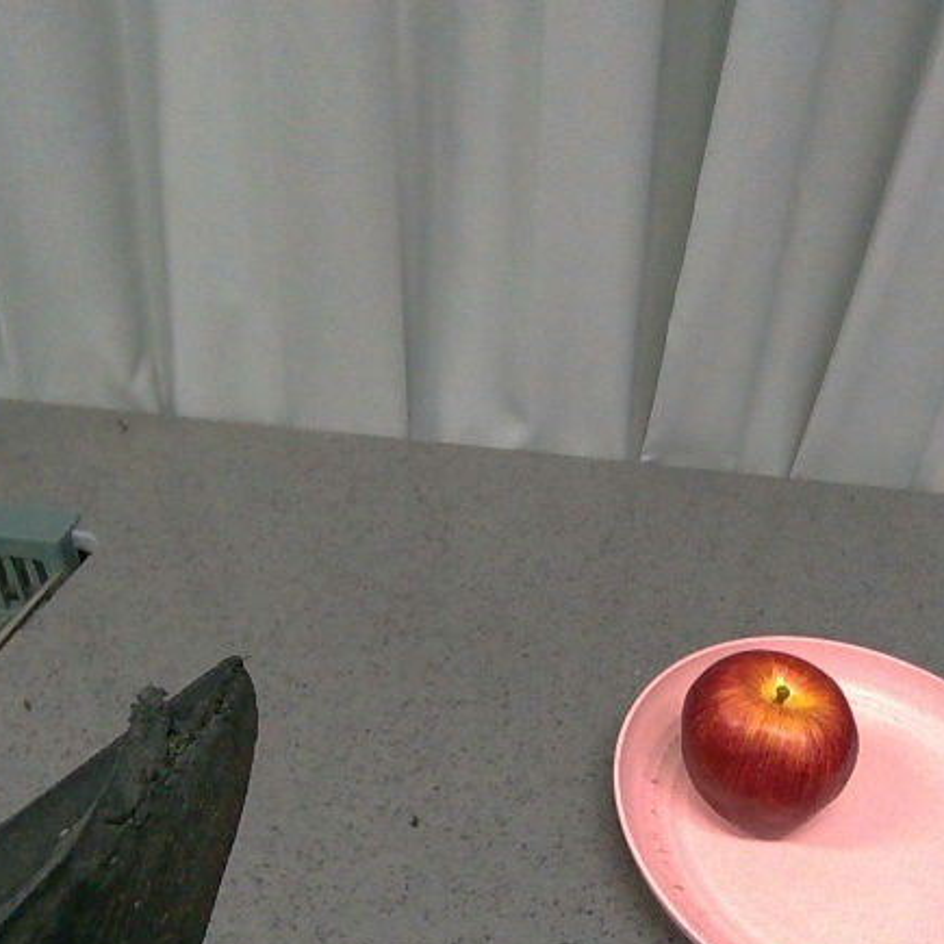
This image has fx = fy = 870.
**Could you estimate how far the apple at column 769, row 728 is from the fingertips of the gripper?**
30.3 cm

